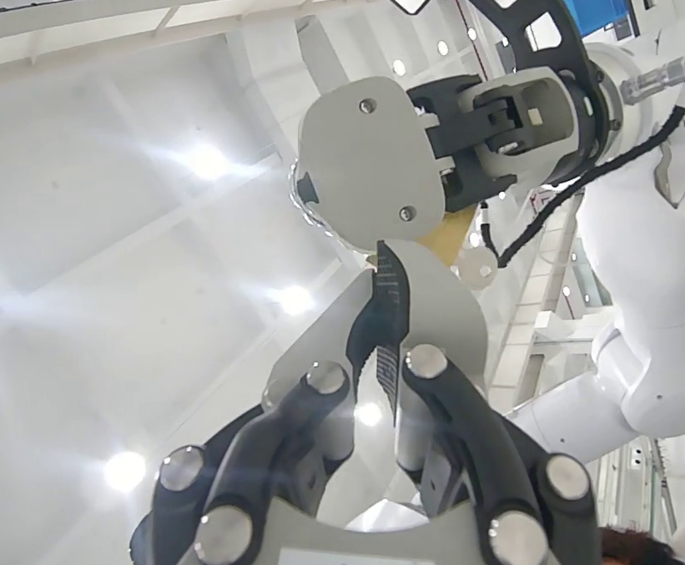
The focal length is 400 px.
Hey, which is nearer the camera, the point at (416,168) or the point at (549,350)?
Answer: The point at (416,168).
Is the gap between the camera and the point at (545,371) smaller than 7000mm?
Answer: Yes.
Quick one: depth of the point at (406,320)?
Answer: Approx. 113mm.
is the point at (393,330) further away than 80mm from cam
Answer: Yes.
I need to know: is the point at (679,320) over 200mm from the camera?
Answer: Yes.
